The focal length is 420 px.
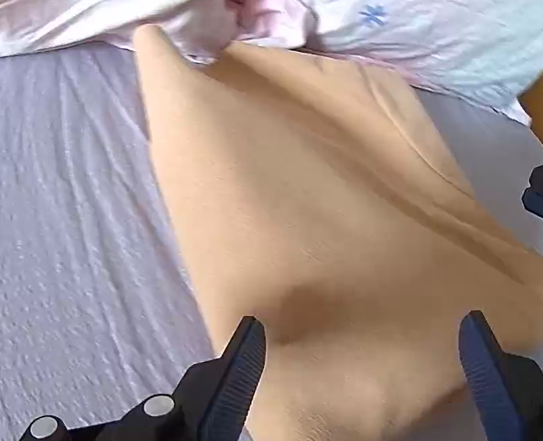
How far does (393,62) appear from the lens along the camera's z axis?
0.405 meters

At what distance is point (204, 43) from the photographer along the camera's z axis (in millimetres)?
279

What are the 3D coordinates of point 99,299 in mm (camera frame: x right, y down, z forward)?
(-71, 31, 159)

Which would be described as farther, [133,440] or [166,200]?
[166,200]

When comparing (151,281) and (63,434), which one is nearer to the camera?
(63,434)

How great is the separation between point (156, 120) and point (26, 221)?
3.12 inches

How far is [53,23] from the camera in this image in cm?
20.8

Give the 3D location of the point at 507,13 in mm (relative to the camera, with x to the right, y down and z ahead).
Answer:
(231, -217, 343)

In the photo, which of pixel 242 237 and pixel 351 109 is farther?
pixel 351 109

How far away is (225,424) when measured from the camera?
0.087 m

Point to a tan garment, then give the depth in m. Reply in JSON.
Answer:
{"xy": [325, 209], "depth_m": 0.189}

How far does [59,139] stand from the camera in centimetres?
19.5

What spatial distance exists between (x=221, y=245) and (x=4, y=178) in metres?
0.111

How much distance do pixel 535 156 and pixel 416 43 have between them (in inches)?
10.96

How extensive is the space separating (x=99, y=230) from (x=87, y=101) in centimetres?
8.7

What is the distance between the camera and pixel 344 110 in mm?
270

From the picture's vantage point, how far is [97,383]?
0.456 ft

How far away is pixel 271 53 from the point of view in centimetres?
28.6
